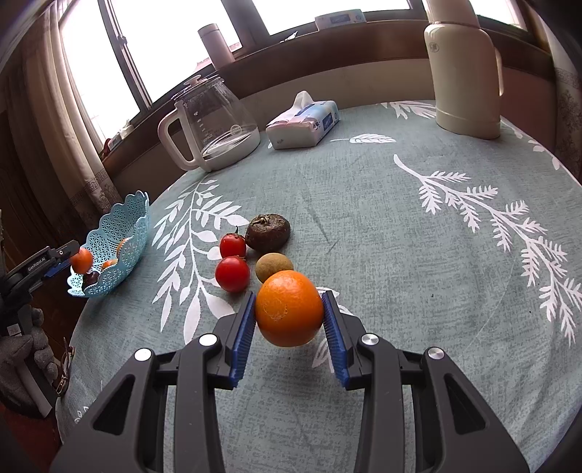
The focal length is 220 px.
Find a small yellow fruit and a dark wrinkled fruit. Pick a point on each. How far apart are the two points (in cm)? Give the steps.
Small yellow fruit: pixel (271, 263), depth ≈ 16.5 cm
Dark wrinkled fruit: pixel (269, 230), depth ≈ 19.8 cm
Gap across the image ≈ 2.6 cm
Depth gap = 19.8 - 16.5 = 3.3 cm
Total distance = √(gap across the image² + depth gap²) = √(2.6² + 3.3²) = 4.2 cm
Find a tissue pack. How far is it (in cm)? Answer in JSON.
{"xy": [300, 127], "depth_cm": 33.2}
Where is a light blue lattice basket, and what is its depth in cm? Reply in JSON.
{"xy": [128, 219], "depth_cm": 35.2}
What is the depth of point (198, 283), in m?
0.21
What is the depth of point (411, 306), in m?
0.12
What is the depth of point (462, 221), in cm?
14.6
